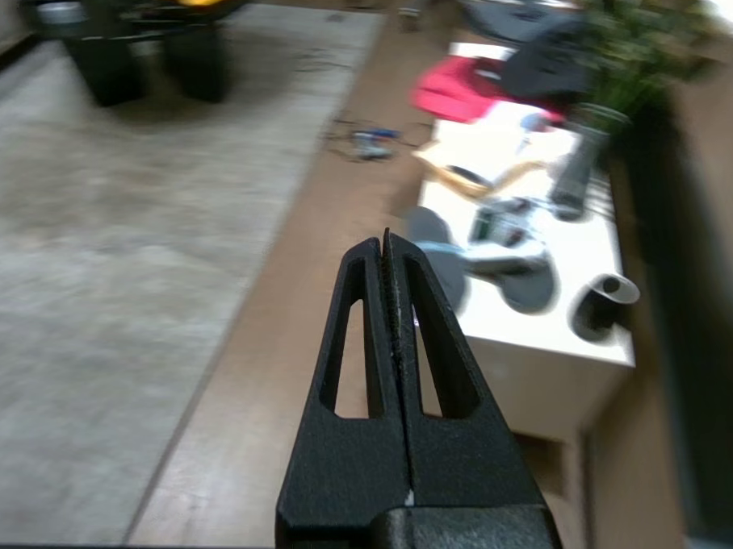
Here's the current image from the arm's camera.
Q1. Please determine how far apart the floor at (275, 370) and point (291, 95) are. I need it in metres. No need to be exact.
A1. about 1.3 m

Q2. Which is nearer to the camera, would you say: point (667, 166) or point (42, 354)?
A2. point (667, 166)

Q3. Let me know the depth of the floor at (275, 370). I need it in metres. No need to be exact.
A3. about 1.3 m

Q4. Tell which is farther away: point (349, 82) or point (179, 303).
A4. point (349, 82)

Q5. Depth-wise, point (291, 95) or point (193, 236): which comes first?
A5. point (193, 236)

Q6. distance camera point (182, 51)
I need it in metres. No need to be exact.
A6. about 2.0 m

